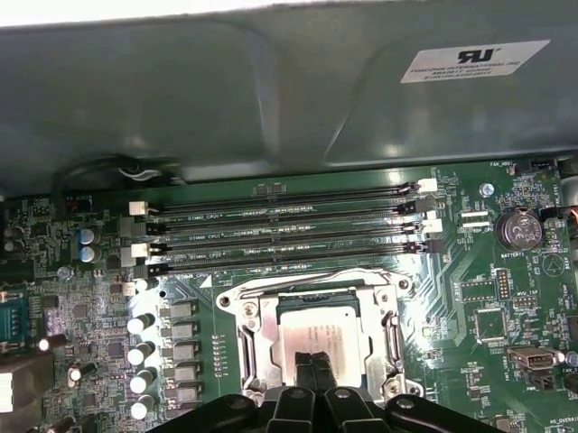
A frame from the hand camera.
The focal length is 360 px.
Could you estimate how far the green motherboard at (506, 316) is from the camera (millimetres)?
190 mm.
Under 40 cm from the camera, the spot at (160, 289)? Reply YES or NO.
YES.
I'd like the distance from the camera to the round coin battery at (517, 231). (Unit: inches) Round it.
7 in.
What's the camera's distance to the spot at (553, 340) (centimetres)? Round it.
19 cm.
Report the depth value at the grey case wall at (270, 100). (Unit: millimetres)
106 mm.
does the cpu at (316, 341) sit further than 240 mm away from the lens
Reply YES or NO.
NO.
